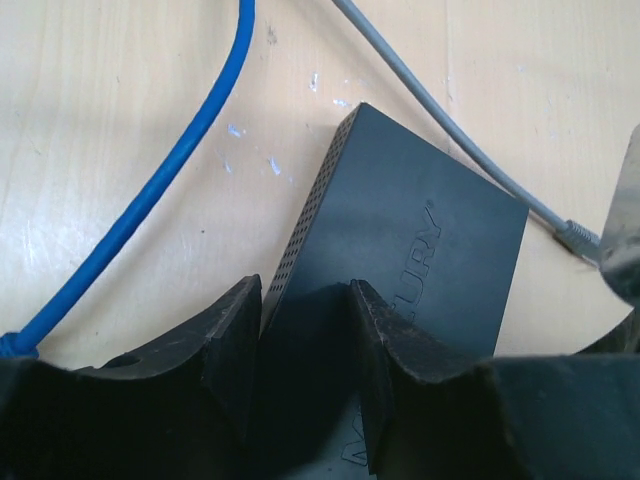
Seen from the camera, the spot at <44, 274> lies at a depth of 13.5 centimetres.
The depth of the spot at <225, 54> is 16.9 centimetres.
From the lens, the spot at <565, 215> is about 23.5 centimetres away.
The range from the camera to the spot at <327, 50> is 18.8 centimetres.
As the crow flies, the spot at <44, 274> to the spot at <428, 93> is 18.7 centimetres.
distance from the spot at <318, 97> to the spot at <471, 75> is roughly 9.8 centimetres
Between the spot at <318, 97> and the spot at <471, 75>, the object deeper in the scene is the spot at <471, 75>.
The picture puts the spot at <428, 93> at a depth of 20.1 centimetres.
